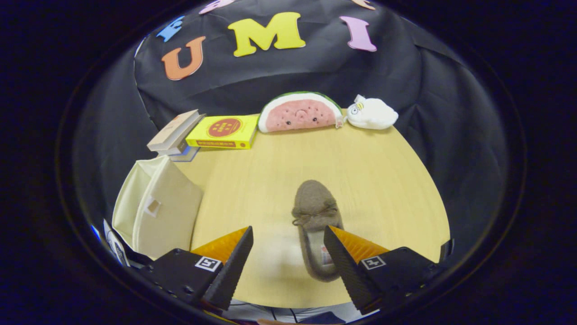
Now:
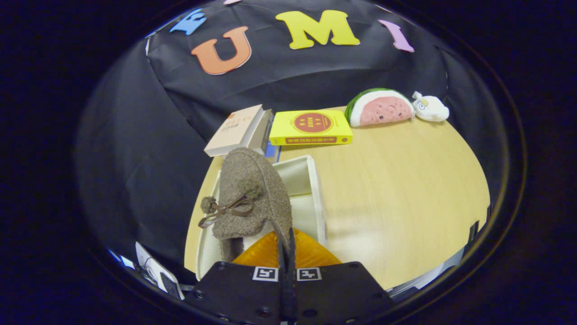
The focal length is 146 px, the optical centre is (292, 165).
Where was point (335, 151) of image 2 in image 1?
[232, 155]
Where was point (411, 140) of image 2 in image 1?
[323, 147]
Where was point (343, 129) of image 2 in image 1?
[245, 134]
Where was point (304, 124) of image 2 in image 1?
[216, 129]
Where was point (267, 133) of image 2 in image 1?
[187, 135]
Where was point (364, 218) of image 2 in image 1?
[221, 219]
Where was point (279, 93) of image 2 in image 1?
[222, 98]
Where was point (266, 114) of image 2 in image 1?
[199, 118]
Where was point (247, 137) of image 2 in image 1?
[172, 138]
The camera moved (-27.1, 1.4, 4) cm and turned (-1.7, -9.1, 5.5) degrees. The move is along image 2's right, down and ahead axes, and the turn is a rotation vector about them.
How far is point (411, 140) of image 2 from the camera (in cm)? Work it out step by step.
Match in image 1: (323, 147)
Lens distortion: too large to triangulate
Estimated depth: about 38.2 cm
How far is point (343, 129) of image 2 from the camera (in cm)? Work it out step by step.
Match in image 1: (245, 134)
Lens distortion: too large to triangulate
Estimated depth: about 44.1 cm
